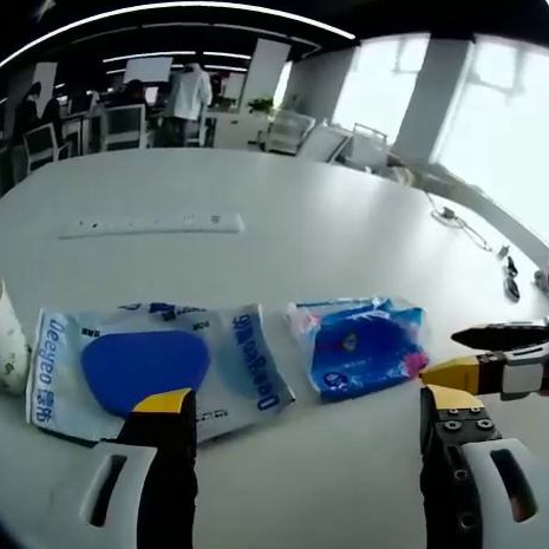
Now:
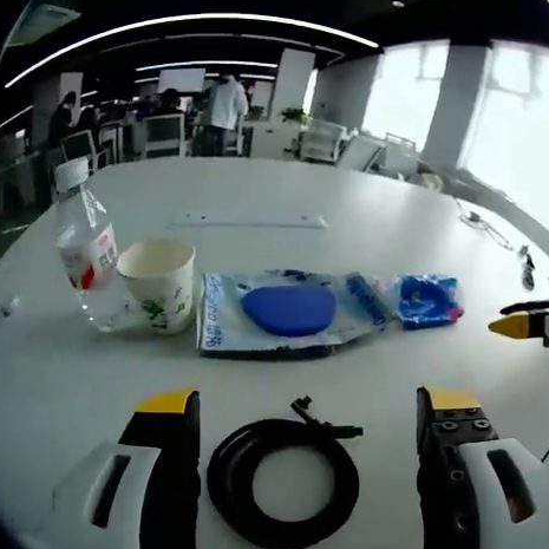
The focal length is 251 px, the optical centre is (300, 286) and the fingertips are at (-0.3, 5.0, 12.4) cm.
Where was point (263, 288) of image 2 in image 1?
[112, 336]
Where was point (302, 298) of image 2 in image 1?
[160, 352]
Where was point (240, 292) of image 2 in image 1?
[84, 341]
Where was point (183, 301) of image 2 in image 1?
[8, 361]
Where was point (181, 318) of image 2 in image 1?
[16, 378]
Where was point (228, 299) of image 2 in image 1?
[69, 351]
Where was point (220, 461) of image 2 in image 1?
out of view
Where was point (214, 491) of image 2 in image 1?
out of view
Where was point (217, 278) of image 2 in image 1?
[61, 319]
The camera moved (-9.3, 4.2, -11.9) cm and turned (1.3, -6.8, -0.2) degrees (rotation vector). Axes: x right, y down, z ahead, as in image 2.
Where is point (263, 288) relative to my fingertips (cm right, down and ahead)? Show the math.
In image 1: (112, 336)
Lens distortion: too large to triangulate
Depth by eye ≈ 29.5 cm
Right of the camera = (x − centre x) × depth ÷ focal length = (263 − 300) × 29.5 ÷ 251 = -4.3 cm
Down from the camera = (y − centre y) × depth ÷ focal length = (288 − 286) × 29.5 ÷ 251 = 0.2 cm
From the fingertips = (right, down, depth) − fingertips = (-4.3, 0.2, 29.5) − (-0.3, 5.0, 12.4) = (-4.0, -4.8, 17.1) cm
Between the fingers? no
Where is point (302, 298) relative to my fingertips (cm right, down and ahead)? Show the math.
In image 1: (160, 352)
Lens distortion: too large to triangulate
Depth by eye ≈ 29.5 cm
Right of the camera = (x − centre x) × depth ÷ focal length = (302 − 300) × 29.5 ÷ 251 = 0.2 cm
Down from the camera = (y − centre y) × depth ÷ focal length = (298 − 286) × 29.5 ÷ 251 = 1.4 cm
From the fingertips = (right, down, depth) − fingertips = (0.2, 1.4, 29.5) − (-0.3, 5.0, 12.4) = (0.5, -3.6, 17.1) cm
Between the fingers? no
